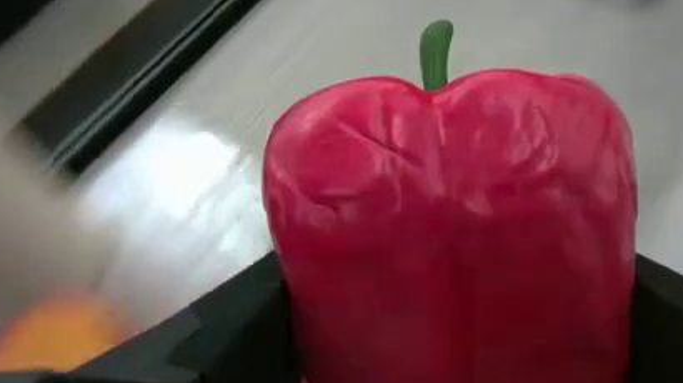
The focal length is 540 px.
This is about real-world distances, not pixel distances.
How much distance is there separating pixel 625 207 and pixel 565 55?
0.314 meters

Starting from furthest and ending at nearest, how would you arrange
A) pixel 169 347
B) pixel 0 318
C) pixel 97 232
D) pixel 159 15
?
pixel 159 15 → pixel 97 232 → pixel 0 318 → pixel 169 347

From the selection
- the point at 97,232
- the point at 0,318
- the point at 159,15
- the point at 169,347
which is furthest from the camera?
the point at 159,15

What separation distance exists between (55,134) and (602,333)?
18.69 inches

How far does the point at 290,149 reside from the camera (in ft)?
0.279

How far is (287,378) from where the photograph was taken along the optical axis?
9.0cm

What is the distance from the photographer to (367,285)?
8.2cm

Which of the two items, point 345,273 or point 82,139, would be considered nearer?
point 345,273

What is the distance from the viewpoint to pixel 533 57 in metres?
0.362

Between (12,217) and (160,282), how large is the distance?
9.0cm

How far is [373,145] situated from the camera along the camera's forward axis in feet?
0.264

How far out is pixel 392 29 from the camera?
1.376 feet

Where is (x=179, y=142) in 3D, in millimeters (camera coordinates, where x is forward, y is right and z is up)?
(424, -121, 38)

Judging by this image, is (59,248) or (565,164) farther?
(59,248)

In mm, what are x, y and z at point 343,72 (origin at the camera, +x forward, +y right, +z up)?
(411, 3, 91)

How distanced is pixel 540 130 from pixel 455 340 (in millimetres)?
34

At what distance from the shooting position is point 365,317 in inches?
3.29

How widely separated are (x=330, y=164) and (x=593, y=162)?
39 millimetres

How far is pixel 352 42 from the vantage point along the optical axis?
425 mm

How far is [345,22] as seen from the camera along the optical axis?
0.439 m

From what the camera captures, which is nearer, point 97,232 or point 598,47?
point 598,47

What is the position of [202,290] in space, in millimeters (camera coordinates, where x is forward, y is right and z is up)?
(349, -85, -61)

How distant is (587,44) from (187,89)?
0.311 meters
